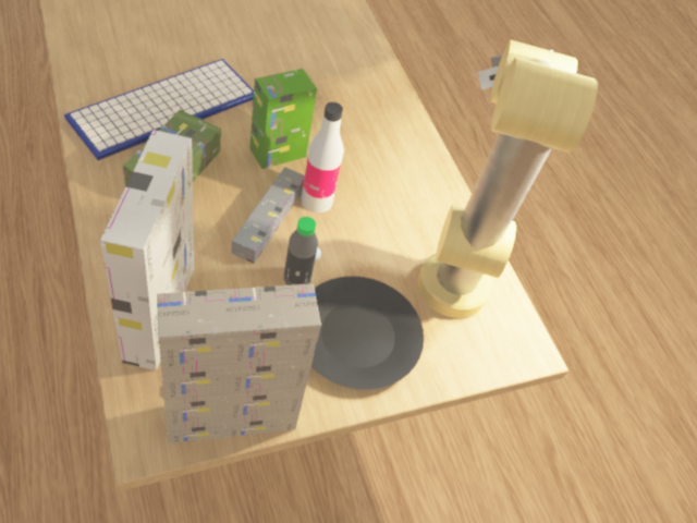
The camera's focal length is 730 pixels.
Prompt: Camera-to-keyboard located at (157, 107) range? (in feet) Tell me briefly.
Response: The depth of the keyboard located at (157, 107) is 4.7 feet.

Prompt: What's the camera depth reading for the plate located at (365, 333)? (in feet) Use a full sentence.
Response: The camera sees the plate located at (365, 333) at a depth of 4.0 feet.

Prompt: Which is closest to the camera between the bottle located at (301, 253) and the point at (371, 148)? Use a full sentence.
Response: Depth-wise, of the bottle located at (301, 253) and the point at (371, 148), the nearer is the bottle located at (301, 253).

Prompt: Find the depth of the point at (488, 284). (in feet) Use a full sentence.
Response: The point at (488, 284) appears at a camera distance of 4.2 feet.

Prompt: What is the true 3D distance from the plate located at (365, 333) to the keyboard located at (157, 107)? (in feet) Use a full sentence.
Response: The plate located at (365, 333) and the keyboard located at (157, 107) sit about 2.1 feet from each other.

Prompt: Give the 3D distance separating the point at (288, 398) and the bottle located at (301, 253). (in feet) Use a full sentence.
Response: The bottle located at (301, 253) lies at a distance from the point at (288, 398) of about 0.9 feet.

Prompt: How far into the scene is the point at (288, 398), counting from the camera? (in feet) Use a full sentence.
Response: Judging by eye, the point at (288, 398) is 3.3 feet from the camera.

Prompt: What distance is the point at (322, 210) from the camera at? (in feet) Tell me briefly.
Response: The camera depth at the point at (322, 210) is 4.5 feet.

